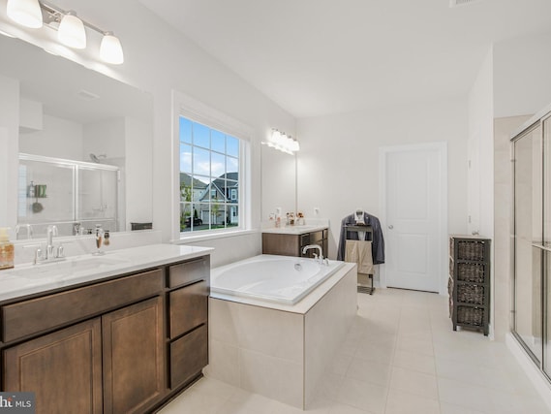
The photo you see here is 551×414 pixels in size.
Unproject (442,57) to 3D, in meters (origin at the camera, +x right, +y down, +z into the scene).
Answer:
(1.62, -1.45, 2.78)

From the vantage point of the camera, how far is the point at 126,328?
1.41m

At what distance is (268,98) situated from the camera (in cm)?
382

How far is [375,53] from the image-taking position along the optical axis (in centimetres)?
274

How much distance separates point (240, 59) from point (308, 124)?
6.59 feet

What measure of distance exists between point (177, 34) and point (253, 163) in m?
1.52

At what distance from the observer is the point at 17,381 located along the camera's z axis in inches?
41.0

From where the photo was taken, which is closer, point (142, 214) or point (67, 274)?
point (67, 274)

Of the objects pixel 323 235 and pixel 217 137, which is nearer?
pixel 217 137

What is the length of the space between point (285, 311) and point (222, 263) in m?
1.30

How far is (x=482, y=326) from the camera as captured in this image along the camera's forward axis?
263 cm

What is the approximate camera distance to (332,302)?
2.23 metres

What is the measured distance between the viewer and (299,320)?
66.7 inches

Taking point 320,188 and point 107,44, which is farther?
point 320,188

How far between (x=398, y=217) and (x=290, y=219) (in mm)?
1535

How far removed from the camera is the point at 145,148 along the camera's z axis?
6.92ft

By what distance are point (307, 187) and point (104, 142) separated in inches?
125

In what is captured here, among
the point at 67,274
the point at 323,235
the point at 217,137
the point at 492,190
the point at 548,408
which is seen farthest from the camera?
the point at 323,235

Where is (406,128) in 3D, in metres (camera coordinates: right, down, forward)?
(1.83, -1.09, 4.00)

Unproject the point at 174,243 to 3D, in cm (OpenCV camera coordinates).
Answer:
(-81, 30, 234)

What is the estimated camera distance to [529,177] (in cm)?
224

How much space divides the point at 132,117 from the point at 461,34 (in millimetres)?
2720

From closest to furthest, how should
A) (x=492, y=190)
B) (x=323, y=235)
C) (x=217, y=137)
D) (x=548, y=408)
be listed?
(x=548, y=408) < (x=492, y=190) < (x=217, y=137) < (x=323, y=235)
